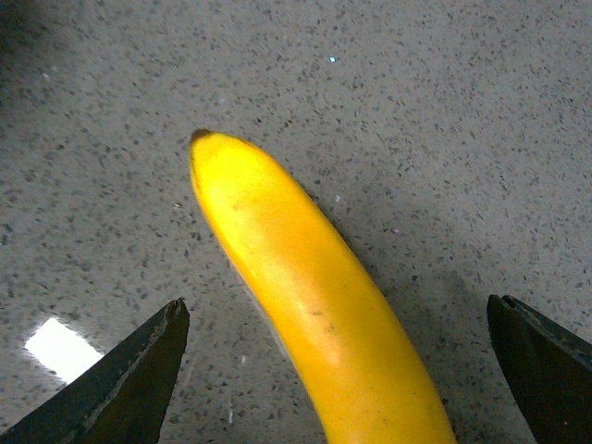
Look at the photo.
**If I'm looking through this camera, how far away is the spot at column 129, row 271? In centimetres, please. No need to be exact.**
Around 14 cm.

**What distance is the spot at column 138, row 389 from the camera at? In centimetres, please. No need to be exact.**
The spot at column 138, row 389 sits about 8 cm away.

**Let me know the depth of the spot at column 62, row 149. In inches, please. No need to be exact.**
It's roughly 6 in from the lens.

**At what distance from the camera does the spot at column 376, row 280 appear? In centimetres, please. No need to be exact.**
That's 14 cm.

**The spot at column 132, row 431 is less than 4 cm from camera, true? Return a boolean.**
False

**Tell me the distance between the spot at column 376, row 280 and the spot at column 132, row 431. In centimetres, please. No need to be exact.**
That's roughly 10 cm.

